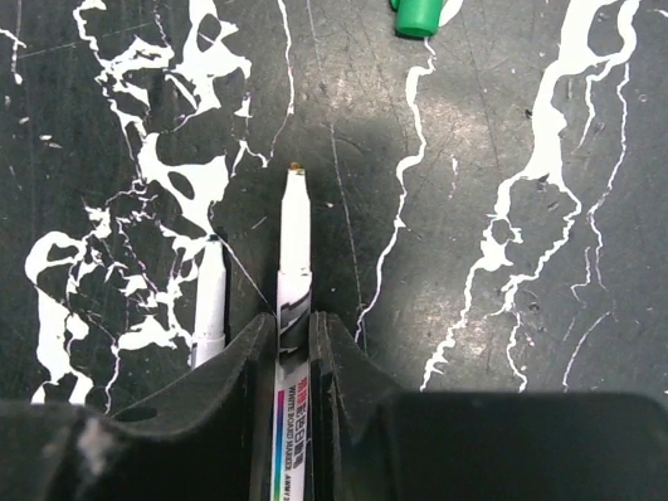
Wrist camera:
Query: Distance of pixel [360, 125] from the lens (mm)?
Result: 140 mm
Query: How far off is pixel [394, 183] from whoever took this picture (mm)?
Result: 143 mm
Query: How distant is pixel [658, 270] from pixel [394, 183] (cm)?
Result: 8 cm
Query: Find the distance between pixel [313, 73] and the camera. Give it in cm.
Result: 14 cm
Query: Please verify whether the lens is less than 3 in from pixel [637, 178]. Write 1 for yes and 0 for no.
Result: 0
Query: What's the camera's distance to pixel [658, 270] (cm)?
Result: 14 cm
